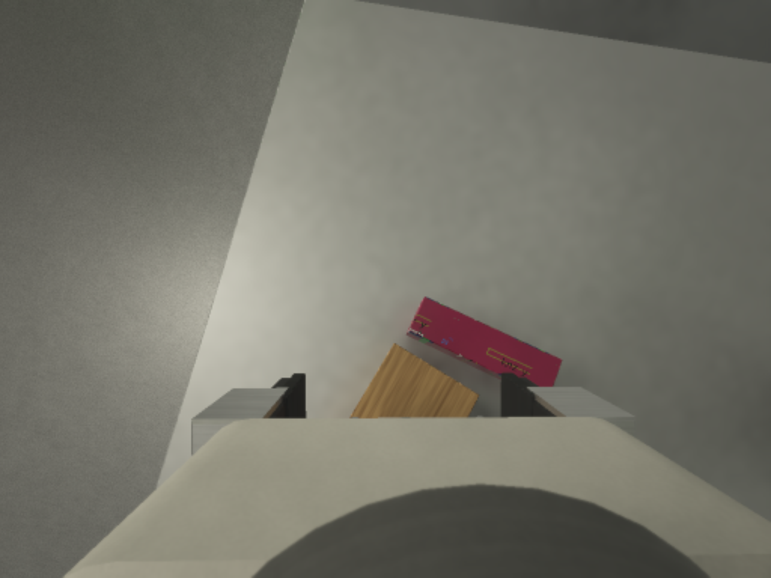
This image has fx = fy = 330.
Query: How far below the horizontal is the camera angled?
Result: 77 degrees.
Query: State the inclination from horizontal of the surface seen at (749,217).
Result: 0 degrees.
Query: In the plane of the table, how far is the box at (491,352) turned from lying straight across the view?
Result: 25 degrees.
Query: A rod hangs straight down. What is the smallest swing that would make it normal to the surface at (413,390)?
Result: 0 degrees.
